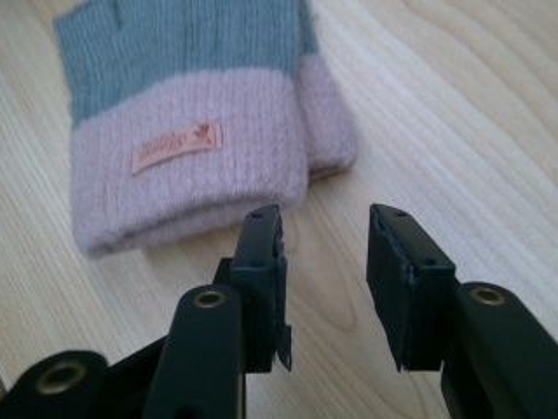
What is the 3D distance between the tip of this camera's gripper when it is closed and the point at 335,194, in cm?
4.5

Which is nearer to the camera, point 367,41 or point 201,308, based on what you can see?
point 201,308

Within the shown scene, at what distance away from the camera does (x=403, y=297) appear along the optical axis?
7.6cm

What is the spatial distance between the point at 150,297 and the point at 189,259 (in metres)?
0.020

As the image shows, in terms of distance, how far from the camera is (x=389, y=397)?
0.437ft

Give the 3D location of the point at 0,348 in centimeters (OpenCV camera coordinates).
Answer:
(-10.6, 5.3, 14.7)

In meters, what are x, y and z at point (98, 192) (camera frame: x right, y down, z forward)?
(-0.060, -0.006, 0.128)

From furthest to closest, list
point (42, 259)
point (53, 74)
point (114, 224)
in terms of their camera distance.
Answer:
point (53, 74)
point (42, 259)
point (114, 224)

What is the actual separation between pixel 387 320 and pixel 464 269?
0.072 metres

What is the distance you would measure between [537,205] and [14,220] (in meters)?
0.213

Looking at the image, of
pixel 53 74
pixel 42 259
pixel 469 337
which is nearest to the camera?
pixel 469 337

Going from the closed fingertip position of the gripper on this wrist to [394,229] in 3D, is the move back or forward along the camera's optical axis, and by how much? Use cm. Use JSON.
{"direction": "back", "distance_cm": 2.6}

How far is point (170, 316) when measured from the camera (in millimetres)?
145

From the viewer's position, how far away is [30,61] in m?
0.179

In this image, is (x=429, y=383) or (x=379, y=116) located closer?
(x=429, y=383)

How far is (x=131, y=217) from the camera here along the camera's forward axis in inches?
4.82

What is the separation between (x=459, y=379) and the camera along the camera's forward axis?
0.067 meters

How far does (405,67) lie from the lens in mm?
166

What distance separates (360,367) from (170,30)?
15.4 centimetres

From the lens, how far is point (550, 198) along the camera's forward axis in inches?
5.78

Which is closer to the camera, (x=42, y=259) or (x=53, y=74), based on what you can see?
(x=42, y=259)

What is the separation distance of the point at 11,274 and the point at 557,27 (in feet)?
0.845

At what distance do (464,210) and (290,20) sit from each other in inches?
4.14

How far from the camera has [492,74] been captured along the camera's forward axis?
16.2 centimetres

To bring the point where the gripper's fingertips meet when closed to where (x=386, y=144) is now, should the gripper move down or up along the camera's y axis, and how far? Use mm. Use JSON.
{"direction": "up", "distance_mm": 36}

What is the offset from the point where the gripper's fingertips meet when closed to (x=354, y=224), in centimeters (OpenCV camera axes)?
(1.7, -0.3, 3.7)

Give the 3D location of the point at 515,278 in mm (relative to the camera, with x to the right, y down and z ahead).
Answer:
(90, 26, 140)
